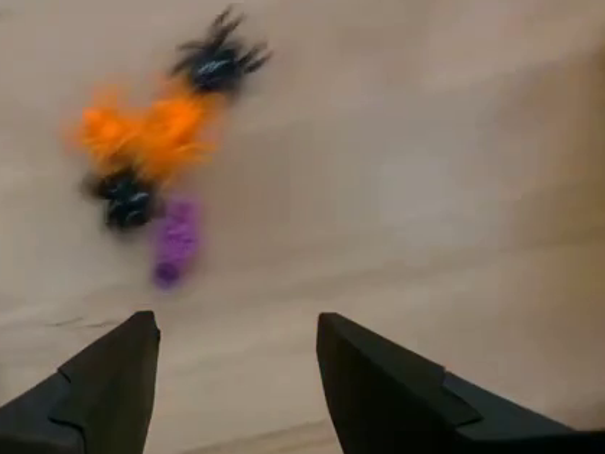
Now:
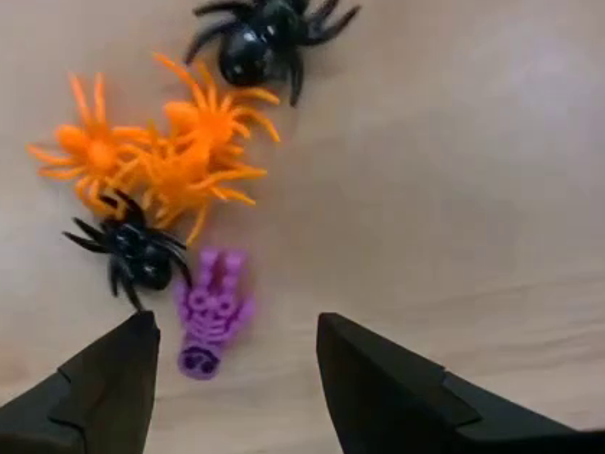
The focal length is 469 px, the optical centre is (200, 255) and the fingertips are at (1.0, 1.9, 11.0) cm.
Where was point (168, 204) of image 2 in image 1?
[151, 164]
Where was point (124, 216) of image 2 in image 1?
[121, 171]
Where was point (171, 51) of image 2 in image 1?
[159, 71]
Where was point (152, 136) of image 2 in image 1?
[145, 120]
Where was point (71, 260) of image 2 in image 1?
[75, 205]
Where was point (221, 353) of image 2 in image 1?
[182, 269]
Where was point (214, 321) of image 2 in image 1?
[179, 244]
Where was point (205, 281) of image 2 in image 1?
[175, 214]
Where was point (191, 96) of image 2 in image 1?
[172, 96]
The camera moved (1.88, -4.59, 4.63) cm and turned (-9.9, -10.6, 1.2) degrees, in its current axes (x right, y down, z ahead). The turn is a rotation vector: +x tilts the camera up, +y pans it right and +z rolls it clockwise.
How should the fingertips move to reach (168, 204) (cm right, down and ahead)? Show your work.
In image 1: (151, 164)
Lens distortion: small
Without the rotation = (151, 164) rotated by (9.9, 10.6, -1.2) degrees = (235, 76)
Shift in y = 76 − 204 = -128 px
Pixels from centre = 76 − 255 = -179 px
Depth = (focal length × move down − pixels from centre × move ahead) ÷ shift = (469 × (-4.59) − (-179) × 4.63) ÷ (-128) = (-2152.71 − (-828.77)) ÷ (-128) = -1323.94 ÷ (-128) = 10.3 cm
Right of the camera = (x − centre x) × depth ÷ focal length = (168 − 200) × 10.3 ÷ 469 = -0.7 cm
Down from the camera = (y − centre y) × depth ÷ focal length = (204 − 255) × 10.3 ÷ 469 = -1.1 cm
Offset = (right, down, depth) − fingertips = (-0.7, -1.1, 10.3) − (1.0, 1.9, 11.0) = (-1.7, -3.0, -0.7) cm
Is that point where the fingertips would close? no
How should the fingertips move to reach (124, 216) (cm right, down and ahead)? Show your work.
In image 1: (121, 171)
Lens distortion: small
Without the rotation = (121, 171) rotated by (9.9, 10.6, -1.2) degrees = (204, 86)
Shift in y = 86 − 216 = -130 px
Pixels from centre = 86 − 255 = -169 px
Depth = (focal length × move down − pixels from centre × move ahead) ÷ shift = (469 × (-4.59) − (-169) × 4.63) ÷ (-130) = (-2152.71 − (-782.47)) ÷ (-130) = -1370.24 ÷ (-130) = 10.5 cm
Right of the camera = (x − centre x) × depth ÷ focal length = (124 − 200) × 10.5 ÷ 469 = -1.7 cm
Down from the camera = (y − centre y) × depth ÷ focal length = (216 − 255) × 10.5 ÷ 469 = -0.9 cm
Offset = (right, down, depth) − fingertips = (-1.7, -0.9, 10.5) − (1.0, 1.9, 11.0) = (-2.7, -2.8, -0.5) cm
Is that point where the fingertips would close? no
